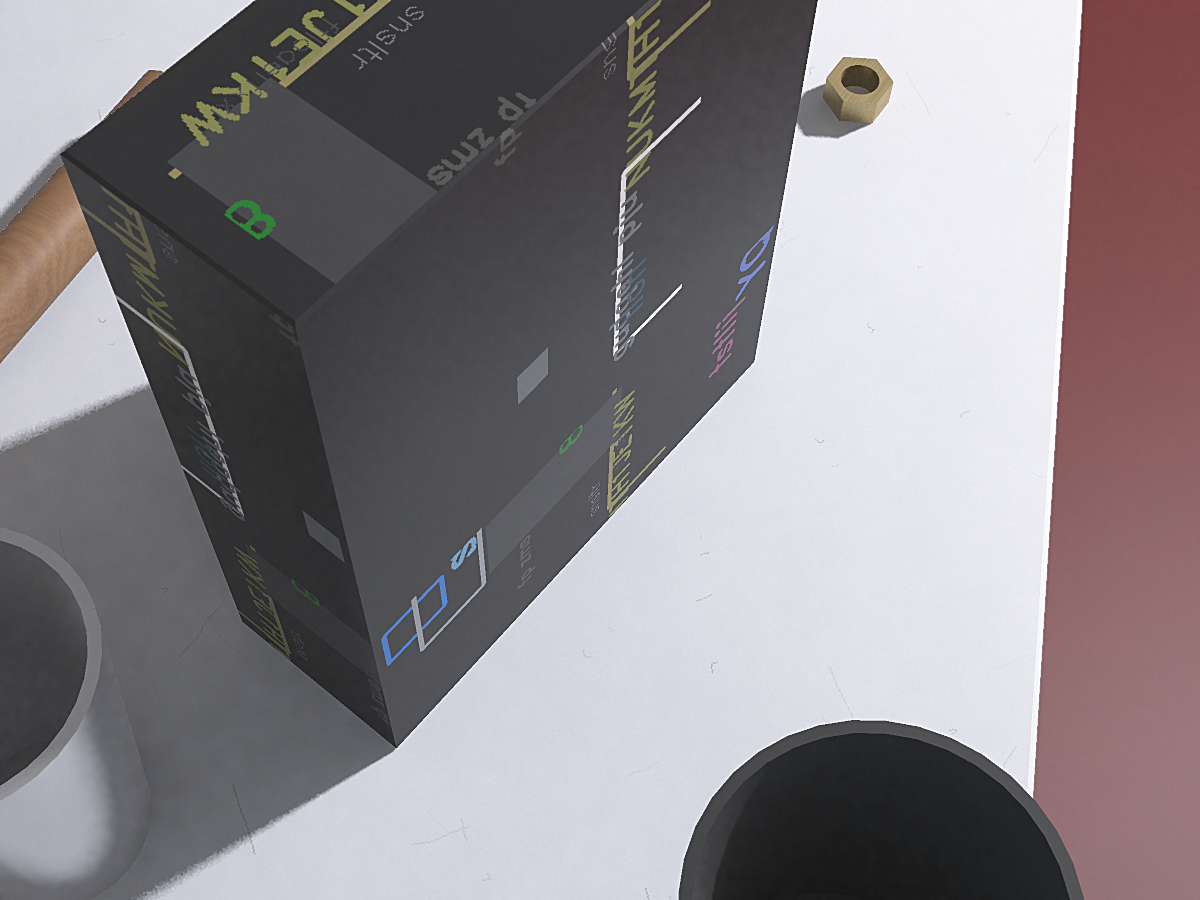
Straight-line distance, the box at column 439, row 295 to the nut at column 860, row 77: 0.296 m.
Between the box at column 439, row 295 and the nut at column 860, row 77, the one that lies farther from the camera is the nut.
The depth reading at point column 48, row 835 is 0.383 m.
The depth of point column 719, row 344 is 0.487 m.
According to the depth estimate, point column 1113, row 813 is 1.380 m from the camera.
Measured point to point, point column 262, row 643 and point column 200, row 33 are 0.229 m apart.
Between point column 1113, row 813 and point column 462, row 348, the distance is 1.164 m.
